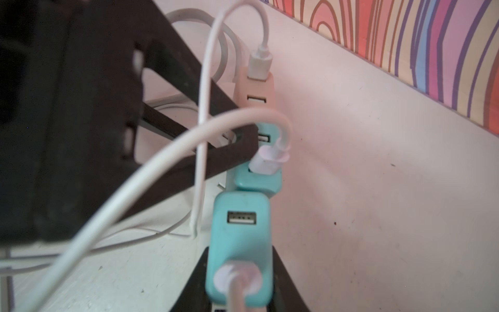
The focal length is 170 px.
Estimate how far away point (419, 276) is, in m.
0.138
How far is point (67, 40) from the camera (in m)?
0.044
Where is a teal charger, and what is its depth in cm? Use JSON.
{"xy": [241, 236], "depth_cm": 7.3}
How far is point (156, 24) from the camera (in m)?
0.060
